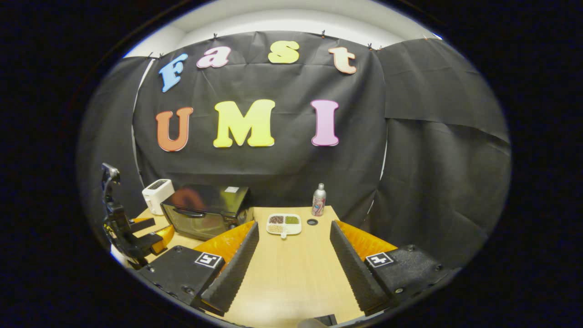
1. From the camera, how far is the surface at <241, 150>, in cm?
The camera is 79cm from the surface at <241, 150>.
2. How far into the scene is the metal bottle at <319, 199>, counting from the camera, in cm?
Close to 69cm.
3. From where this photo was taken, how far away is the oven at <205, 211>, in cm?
It's 41cm away.
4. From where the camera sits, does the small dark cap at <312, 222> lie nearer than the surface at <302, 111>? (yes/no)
Yes
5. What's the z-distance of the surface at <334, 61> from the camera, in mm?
Estimated at 688mm.
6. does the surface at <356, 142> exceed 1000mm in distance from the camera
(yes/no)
No
